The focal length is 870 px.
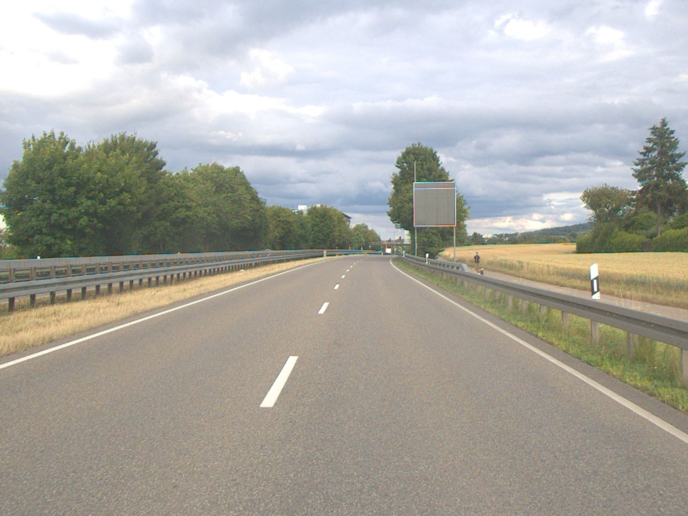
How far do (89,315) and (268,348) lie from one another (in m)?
6.62

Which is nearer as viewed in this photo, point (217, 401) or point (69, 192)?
point (217, 401)

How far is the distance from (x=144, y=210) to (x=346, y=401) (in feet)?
210

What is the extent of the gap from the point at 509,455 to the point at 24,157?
208 ft

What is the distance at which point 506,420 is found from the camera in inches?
302

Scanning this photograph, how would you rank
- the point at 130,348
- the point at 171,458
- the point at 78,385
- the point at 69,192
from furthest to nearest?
the point at 69,192, the point at 130,348, the point at 78,385, the point at 171,458

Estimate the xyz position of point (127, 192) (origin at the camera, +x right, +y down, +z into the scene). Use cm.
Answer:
(-1687, -487, 6830)

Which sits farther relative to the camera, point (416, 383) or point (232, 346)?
point (232, 346)

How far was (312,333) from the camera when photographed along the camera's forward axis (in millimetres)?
15299

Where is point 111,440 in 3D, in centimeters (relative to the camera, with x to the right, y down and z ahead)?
(-181, 136, 686)

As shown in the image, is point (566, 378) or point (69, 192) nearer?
point (566, 378)

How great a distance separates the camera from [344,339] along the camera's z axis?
14353 millimetres

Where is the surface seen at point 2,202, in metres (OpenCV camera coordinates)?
(-24.90, -3.89, 64.44)

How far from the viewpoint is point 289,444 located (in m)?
6.69

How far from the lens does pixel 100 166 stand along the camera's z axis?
212ft

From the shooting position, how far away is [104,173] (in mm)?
65045

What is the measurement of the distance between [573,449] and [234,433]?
2.67m

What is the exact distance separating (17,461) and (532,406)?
4.61 meters

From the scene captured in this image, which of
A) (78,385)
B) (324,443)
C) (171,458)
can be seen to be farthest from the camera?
(78,385)

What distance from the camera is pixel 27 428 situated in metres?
7.26

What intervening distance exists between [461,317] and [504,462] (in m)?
12.5

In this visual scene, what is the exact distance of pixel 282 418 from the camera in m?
7.72

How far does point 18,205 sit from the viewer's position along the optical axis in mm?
64323
